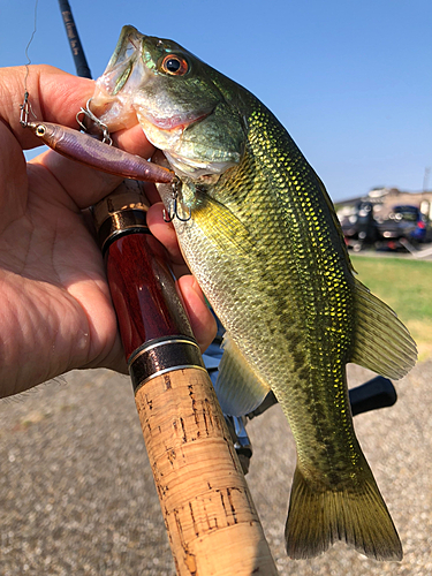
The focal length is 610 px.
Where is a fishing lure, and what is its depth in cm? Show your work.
Pixel: (93, 150)
Edge pixels: (20, 119), (169, 182)
Size in the image = √((169 - 20)² + (182 - 119)²) = 162 px
Actual size ≈ 6.0 cm
Depth = focal length × actual size / size in the image = 610 × 6.0 / 162 = 22.6 cm
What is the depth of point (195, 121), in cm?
24.9
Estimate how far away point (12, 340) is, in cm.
22.7
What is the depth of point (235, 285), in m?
0.248
